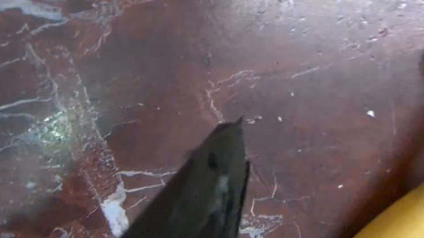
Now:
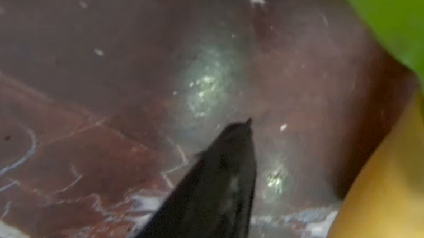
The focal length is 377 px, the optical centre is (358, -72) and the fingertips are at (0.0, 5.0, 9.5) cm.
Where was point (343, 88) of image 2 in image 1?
[383, 170]
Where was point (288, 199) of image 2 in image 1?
out of view
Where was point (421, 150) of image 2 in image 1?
out of view
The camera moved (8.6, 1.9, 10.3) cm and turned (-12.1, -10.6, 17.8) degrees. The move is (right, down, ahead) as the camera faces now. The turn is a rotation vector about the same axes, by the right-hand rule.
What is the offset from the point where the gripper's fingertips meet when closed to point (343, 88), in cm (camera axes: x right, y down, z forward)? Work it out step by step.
In image 1: (383, 170)
Lens distortion: small
With the camera's turn undone = (383, 170) rotated by (12.1, 10.6, -17.8) degrees = (506, 51)
Parallax in x = 506 - 343 = 163 px
Pixels from centre = 506 - 358 = 148 px
Depth = (focal length * move right - pixels from centre * move ahead) / parallax = (377 * 8.6 - 148 * 10.3) / 163 = (3242.2 - 1524.4) / 163 = 1717.8 / 163 = 10.5 cm
Right of the camera ≈ -0.4 cm
Down from the camera ≈ 4.2 cm
From the fingertips = (right, down, depth) - fingertips = (-0.4, 4.2, 10.5) - (0.0, 5.0, 9.5) = (-0.4, -0.8, 1.0) cm
Between the fingers? maybe
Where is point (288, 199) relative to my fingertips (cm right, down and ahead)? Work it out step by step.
In image 1: out of view, so can't triangulate
Depth ≈ 14.0 cm
Right of the camera ≈ -2.6 cm
Down from the camera ≈ 9.4 cm
From the fingertips = (right, down, depth) - fingertips = (-2.6, 9.4, 14.0) - (0.0, 5.0, 9.5) = (-2.6, 4.4, 4.5) cm
Between the fingers? no
